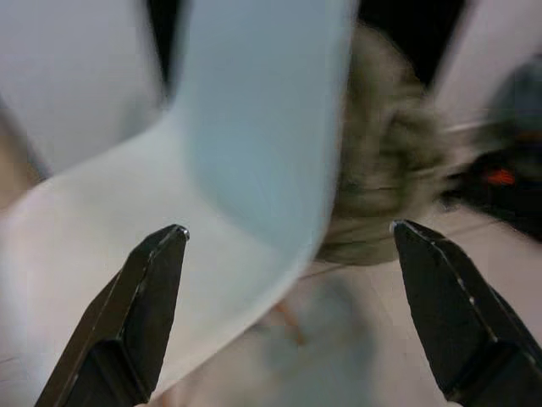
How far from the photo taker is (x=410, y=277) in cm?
10.1

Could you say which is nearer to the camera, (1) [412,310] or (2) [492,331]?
(2) [492,331]

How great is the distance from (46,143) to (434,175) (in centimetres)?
103.3

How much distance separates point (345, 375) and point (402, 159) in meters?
0.564

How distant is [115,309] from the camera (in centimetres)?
7.2

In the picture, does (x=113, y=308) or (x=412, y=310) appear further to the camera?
(x=412, y=310)

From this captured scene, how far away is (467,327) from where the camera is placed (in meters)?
0.073

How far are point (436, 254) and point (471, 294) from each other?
0.044 feet

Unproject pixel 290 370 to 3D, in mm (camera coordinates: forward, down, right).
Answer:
(874, 430, 44)

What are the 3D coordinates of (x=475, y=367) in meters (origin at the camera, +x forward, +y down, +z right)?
(0.071, 0.034, 0.042)

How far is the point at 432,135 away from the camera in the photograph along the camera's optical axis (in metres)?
0.861

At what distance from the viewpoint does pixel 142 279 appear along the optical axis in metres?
0.079

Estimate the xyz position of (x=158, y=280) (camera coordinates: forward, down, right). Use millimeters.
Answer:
(88, 20, -29)

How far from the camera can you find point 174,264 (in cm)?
10.2

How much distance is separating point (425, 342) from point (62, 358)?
87mm

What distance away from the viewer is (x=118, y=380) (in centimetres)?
7.1

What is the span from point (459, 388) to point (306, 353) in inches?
35.73

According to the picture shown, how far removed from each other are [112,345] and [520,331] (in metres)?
0.082

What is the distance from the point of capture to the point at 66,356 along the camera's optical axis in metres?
0.066

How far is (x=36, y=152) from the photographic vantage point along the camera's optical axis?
96.9cm
